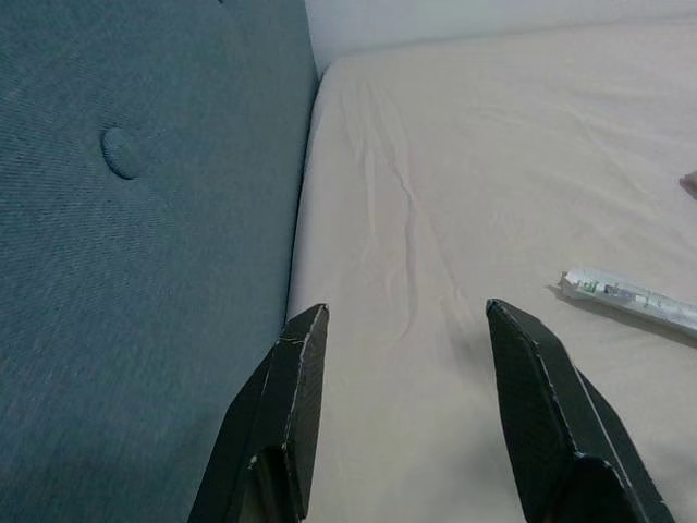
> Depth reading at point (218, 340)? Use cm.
about 24.0 cm
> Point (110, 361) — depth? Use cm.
about 15.2 cm
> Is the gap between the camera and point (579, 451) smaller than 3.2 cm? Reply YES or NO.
NO
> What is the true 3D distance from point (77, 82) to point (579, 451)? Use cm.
about 17.7 cm
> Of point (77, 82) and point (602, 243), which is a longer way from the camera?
point (602, 243)
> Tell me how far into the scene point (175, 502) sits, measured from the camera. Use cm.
about 18.0 cm
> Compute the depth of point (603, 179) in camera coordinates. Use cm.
about 51.6 cm
